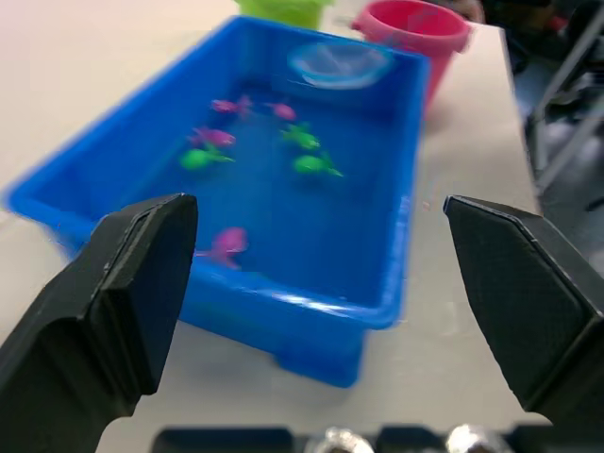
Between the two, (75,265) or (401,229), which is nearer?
(75,265)

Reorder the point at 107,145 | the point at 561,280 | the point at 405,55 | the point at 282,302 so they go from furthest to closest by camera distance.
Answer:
the point at 405,55 > the point at 107,145 > the point at 282,302 > the point at 561,280

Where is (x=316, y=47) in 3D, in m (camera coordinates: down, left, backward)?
(-0.162, -0.015, -0.330)

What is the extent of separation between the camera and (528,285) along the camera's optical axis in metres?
0.07

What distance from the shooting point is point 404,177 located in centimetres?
21.7

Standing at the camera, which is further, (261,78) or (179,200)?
(261,78)

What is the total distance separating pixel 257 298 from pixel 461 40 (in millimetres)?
314

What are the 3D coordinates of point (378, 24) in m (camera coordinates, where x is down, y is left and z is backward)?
(-0.179, -0.070, -0.320)

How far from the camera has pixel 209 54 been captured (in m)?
0.30

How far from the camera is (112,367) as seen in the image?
2.37 inches

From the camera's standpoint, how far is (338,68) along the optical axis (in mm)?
332

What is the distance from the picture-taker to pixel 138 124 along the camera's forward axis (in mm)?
243

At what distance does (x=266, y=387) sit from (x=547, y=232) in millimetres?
155

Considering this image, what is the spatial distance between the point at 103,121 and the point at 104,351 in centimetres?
20.3

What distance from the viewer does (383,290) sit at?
0.16 metres

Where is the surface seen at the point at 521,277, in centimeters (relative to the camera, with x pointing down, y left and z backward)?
(0.9, -4.2, -6.8)

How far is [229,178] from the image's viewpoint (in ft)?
0.94

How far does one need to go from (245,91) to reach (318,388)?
0.942ft

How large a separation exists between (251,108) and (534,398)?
1.089ft

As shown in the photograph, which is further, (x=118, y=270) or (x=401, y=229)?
(x=401, y=229)

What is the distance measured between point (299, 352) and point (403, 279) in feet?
0.22

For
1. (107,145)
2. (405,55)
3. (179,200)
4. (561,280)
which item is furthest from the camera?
(405,55)

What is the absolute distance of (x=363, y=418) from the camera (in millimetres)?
178
